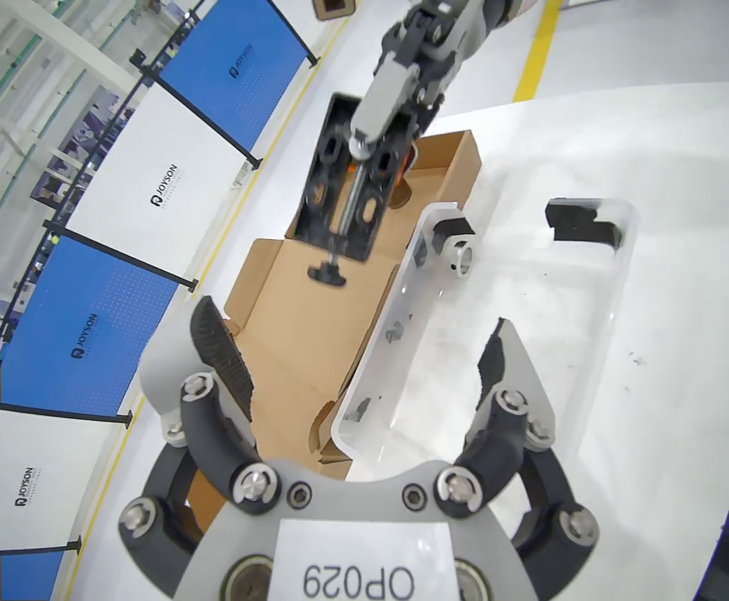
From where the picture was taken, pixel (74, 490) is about 2222 millimetres away.
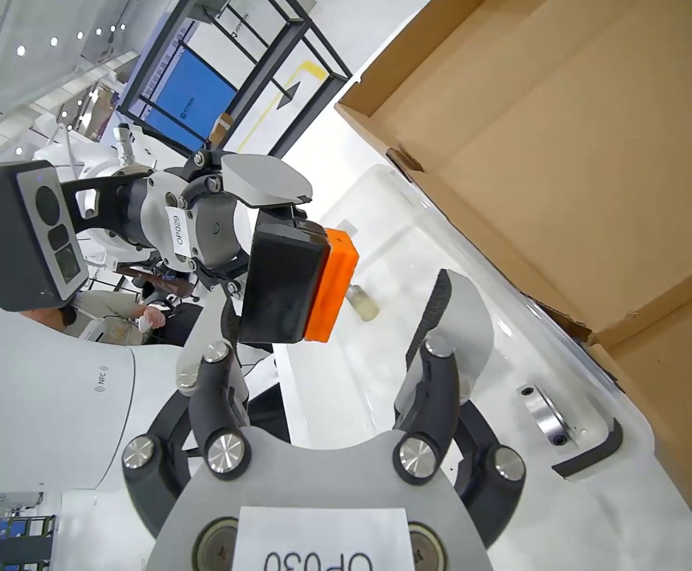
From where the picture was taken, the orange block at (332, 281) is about 126 millimetres away.
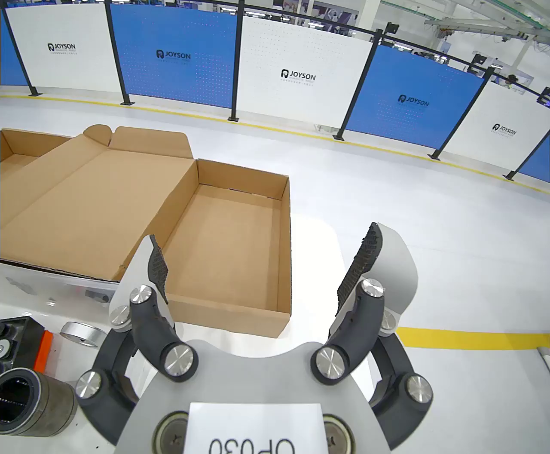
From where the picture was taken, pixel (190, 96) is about 2474 millimetres away.
